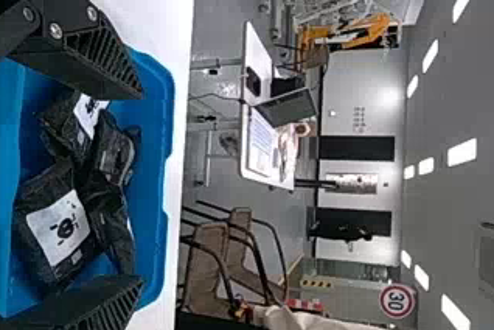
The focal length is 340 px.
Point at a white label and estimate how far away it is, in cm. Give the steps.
Location: (59, 226)
Opposite edges: (39, 241), (86, 215)
Size in pixels = √((86 - 39)² + (241 - 215)²) = 54 px
Real size ≈ 5.6 cm
Distance from the camera = focal length × real size / size in pixels = 340 × 5.6 / 54 = 35.3 cm
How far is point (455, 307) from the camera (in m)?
4.889
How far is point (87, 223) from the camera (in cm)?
40.2
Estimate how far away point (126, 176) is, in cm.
45.1
